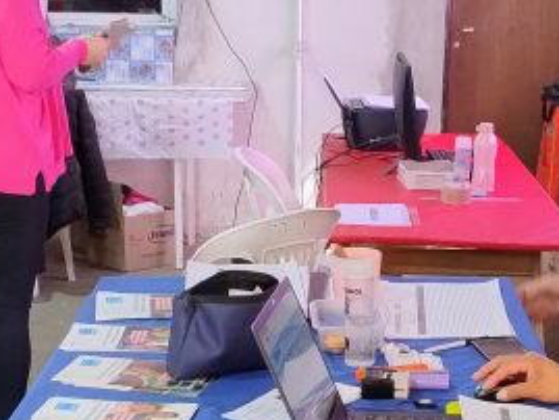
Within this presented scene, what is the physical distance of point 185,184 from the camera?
18.9ft

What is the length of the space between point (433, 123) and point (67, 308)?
2058mm

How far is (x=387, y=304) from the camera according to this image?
240cm

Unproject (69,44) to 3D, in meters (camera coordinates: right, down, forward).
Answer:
(-0.49, -0.39, 3.14)

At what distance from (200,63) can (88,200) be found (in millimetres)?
1084

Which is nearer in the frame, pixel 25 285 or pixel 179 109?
pixel 25 285

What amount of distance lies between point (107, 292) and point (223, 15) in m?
3.75

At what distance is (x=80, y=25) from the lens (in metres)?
6.10

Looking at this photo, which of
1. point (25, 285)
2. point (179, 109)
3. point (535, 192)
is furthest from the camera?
point (179, 109)

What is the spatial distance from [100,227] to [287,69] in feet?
4.12

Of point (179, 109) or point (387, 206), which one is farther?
point (179, 109)

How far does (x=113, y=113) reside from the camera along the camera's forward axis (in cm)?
540

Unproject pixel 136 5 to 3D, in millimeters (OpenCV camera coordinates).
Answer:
(-664, -949, 6181)

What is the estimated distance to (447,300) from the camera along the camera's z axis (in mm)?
2437

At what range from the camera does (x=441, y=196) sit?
362 cm

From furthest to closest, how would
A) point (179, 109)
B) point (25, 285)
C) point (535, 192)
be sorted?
point (179, 109) → point (535, 192) → point (25, 285)

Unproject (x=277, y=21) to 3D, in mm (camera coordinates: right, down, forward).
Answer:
(-8, -862, 6090)

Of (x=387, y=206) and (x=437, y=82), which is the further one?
(x=437, y=82)

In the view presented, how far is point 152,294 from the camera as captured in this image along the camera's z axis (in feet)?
8.18

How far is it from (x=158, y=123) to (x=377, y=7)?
1.26m

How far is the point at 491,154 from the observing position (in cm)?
373

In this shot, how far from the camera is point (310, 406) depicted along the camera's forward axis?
1.73 metres

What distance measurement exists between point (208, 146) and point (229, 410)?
3.62 meters
